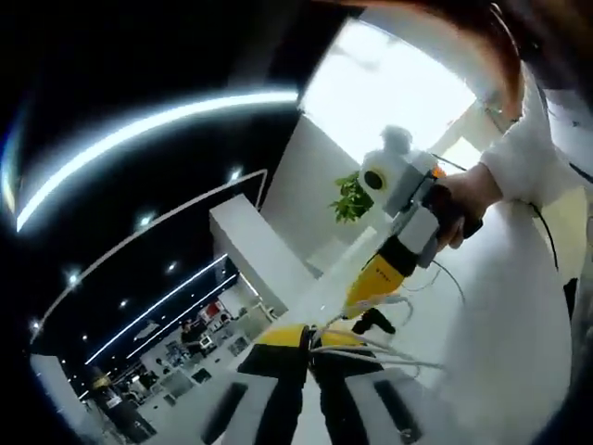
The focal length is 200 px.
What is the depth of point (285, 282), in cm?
274.7
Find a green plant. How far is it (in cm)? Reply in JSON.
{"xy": [353, 197], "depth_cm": 91.5}
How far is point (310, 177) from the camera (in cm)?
295.5
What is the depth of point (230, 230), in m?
2.752
